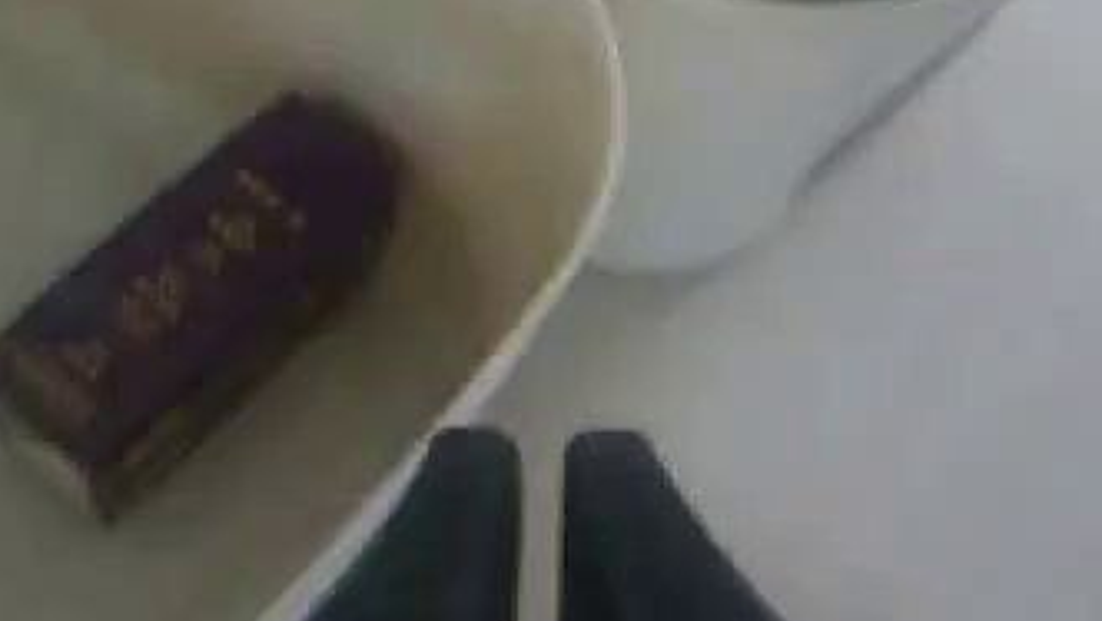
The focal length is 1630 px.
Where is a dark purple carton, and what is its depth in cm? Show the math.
Position in the image: (190, 303)
Edges: (40, 441), (381, 131)
Span in the image = √((381 − 40)² + (441 − 131)²) = 461 px
Actual span ≈ 9.3 cm
Distance from the camera = focal length × actual span ÷ span in the image = 1630 × 9.3 ÷ 461 = 32.9 cm
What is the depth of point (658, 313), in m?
0.39
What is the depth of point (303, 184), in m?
0.34
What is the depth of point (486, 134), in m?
0.32
